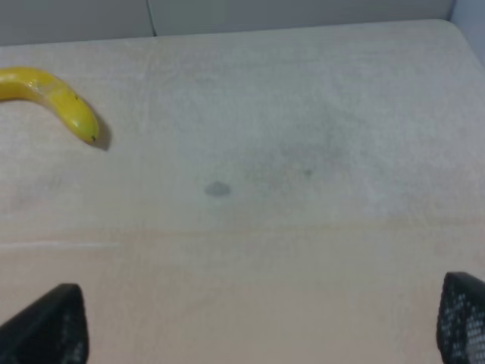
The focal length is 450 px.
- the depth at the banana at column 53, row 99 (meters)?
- Approximately 0.508 meters.
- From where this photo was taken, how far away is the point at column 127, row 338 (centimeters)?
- Close to 36.3 centimeters.
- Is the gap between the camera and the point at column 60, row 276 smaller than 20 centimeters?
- No
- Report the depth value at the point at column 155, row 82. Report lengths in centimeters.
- It's roughly 59.0 centimeters from the lens.
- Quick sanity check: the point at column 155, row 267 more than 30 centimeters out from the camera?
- Yes
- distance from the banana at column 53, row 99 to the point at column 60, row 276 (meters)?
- That's roughly 0.209 meters.
